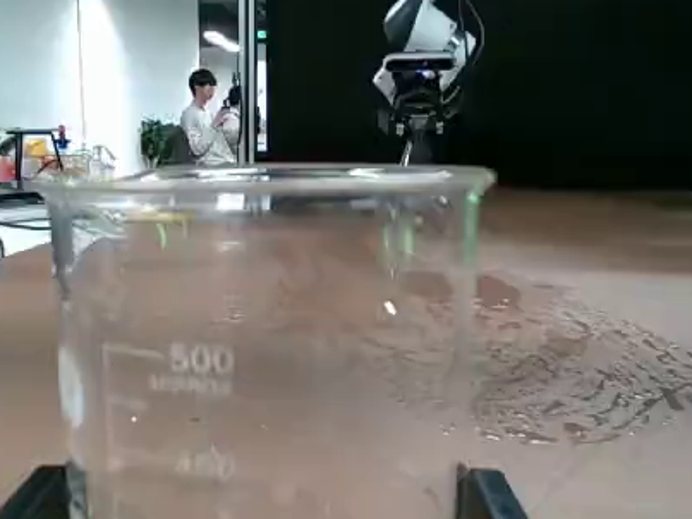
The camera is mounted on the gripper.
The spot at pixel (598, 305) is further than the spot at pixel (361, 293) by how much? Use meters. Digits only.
0.398

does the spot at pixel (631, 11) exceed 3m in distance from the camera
No

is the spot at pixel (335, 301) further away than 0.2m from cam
No

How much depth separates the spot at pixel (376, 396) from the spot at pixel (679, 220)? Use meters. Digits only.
0.907

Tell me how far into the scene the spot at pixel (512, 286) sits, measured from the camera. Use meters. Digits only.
0.581

